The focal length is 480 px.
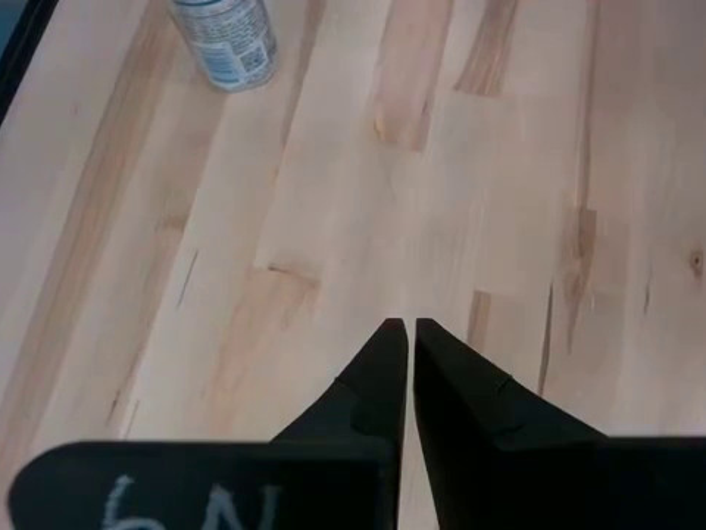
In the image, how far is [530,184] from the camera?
0.955 feet

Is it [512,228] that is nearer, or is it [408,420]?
[408,420]

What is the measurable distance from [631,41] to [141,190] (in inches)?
13.29

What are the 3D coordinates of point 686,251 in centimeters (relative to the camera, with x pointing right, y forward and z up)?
(19.9, 27.6, 0.8)

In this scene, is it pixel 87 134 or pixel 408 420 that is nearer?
pixel 408 420

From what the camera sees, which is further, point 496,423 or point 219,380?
point 219,380

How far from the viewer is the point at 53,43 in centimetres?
33.3

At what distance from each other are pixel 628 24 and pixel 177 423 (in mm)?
384

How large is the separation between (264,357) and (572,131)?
0.236 meters

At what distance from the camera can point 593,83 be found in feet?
1.005

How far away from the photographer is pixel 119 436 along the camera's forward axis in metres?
0.265

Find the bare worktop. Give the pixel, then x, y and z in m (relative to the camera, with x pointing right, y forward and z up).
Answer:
(521, 192), at (0.104, 0.290, 0.045)

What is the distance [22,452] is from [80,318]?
0.076m

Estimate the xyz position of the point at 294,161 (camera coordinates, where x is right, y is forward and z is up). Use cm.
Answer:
(-3.6, 30.2, 6.5)

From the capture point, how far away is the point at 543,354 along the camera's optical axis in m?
0.266

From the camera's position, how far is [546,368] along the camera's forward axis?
0.864ft

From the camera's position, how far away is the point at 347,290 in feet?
0.918

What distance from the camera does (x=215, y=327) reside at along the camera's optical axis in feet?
0.913
